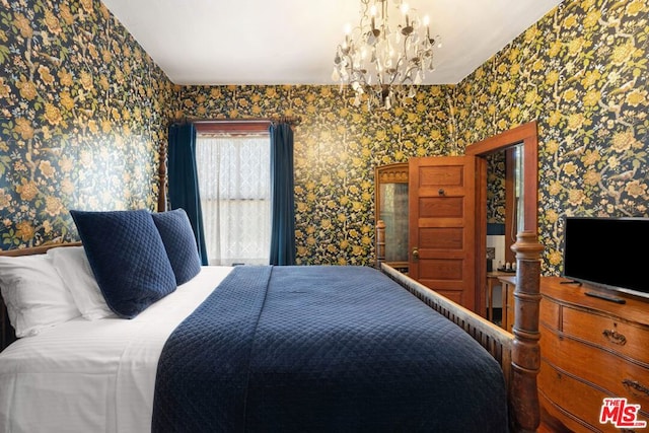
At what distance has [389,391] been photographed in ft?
2.97

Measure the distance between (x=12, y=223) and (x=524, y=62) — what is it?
3575mm

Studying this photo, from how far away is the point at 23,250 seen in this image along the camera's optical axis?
4.65 ft

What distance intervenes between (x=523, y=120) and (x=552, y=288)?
1.42 metres

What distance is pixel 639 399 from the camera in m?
1.32

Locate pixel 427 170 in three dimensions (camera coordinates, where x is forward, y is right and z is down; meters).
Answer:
(3.11, 1.09, -0.48)

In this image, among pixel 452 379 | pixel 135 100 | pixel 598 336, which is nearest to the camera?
pixel 452 379

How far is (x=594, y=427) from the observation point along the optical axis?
4.90ft

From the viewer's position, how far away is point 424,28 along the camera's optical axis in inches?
93.3

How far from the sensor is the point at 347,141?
11.1 feet

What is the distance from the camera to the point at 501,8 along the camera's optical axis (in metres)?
2.14

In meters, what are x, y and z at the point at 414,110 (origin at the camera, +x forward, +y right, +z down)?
(3.43, 1.04, -1.24)

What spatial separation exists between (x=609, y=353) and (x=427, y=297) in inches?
34.1

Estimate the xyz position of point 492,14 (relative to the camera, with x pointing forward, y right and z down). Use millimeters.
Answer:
(2211, 1260, -1515)

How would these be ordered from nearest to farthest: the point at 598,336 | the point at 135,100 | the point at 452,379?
the point at 452,379 → the point at 598,336 → the point at 135,100

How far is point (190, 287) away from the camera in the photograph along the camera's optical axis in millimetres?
1808

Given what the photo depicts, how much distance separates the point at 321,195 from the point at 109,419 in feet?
8.79

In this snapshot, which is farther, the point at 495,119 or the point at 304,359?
the point at 495,119

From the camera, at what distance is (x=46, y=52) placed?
163 centimetres

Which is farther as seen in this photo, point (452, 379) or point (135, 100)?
point (135, 100)

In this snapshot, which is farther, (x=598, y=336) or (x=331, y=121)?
(x=331, y=121)

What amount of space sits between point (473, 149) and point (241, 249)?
109 inches

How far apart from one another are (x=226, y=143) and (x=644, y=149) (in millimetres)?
3400
